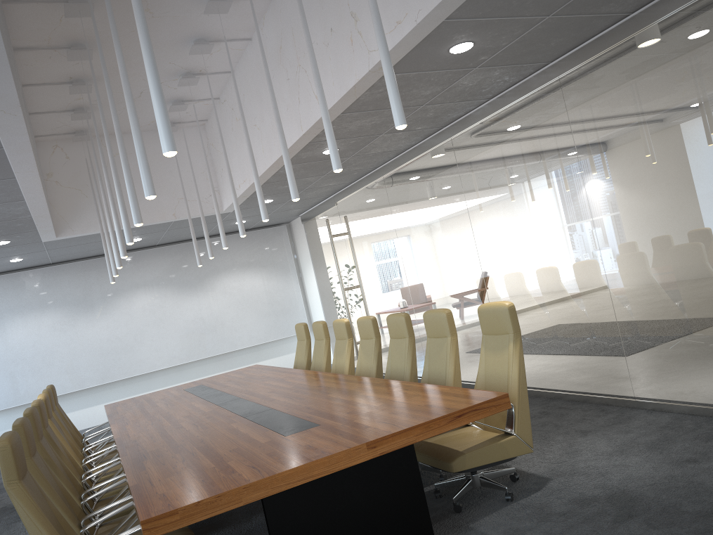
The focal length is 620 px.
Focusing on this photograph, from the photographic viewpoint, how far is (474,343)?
842 cm

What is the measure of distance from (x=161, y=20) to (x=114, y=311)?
290 inches

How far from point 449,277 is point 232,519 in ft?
14.7

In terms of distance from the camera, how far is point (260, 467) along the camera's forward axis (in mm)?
3584

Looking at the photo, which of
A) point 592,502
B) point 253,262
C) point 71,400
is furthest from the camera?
point 253,262

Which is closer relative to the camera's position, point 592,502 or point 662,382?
point 592,502

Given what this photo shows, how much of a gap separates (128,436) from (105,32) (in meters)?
4.19

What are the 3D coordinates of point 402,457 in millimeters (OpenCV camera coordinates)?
(290, 1185, 3891)

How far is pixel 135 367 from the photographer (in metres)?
12.5

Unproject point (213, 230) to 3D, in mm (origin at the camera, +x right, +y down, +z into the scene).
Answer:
(-2935, -752, 12827)

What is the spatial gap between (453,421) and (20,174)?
4.61 m

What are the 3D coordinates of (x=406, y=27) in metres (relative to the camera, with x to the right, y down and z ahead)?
(0.36, -1.75, 4.53)

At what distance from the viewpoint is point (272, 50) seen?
7.05m

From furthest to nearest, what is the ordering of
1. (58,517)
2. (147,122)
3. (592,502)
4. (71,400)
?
1. (71,400)
2. (147,122)
3. (592,502)
4. (58,517)

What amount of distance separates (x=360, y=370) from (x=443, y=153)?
10.1 feet

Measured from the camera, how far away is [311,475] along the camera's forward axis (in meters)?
3.45

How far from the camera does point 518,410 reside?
4.68 metres

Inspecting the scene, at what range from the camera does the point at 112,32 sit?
401 centimetres

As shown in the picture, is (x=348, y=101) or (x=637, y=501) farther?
(x=348, y=101)

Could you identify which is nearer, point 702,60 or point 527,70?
point 702,60

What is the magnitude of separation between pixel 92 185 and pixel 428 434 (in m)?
7.61

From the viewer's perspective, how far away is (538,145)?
260 inches

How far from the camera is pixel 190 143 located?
10477mm
